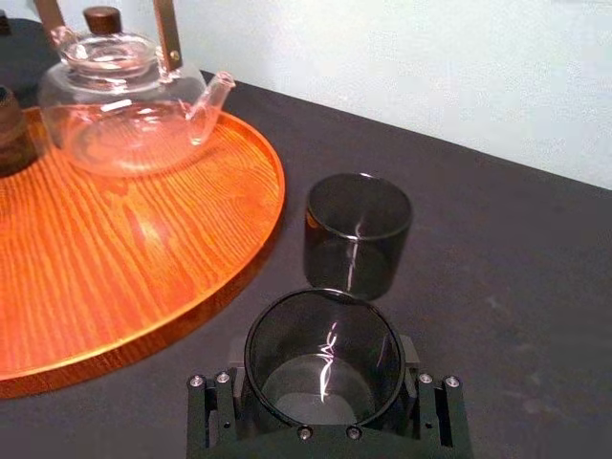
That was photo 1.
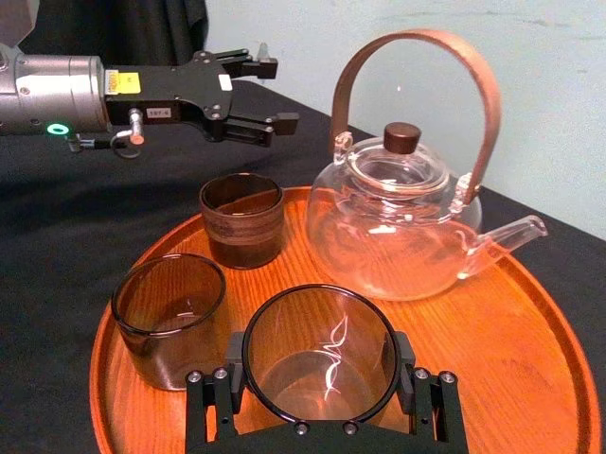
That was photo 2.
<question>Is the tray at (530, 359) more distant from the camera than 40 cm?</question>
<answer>no</answer>
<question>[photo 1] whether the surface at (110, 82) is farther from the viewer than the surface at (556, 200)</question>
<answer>no</answer>
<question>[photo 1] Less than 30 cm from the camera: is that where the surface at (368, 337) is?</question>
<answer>yes</answer>
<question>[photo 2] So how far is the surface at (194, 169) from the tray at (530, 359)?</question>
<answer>around 41.3 cm</answer>
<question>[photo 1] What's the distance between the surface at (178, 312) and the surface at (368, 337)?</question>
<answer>around 10.8 cm</answer>
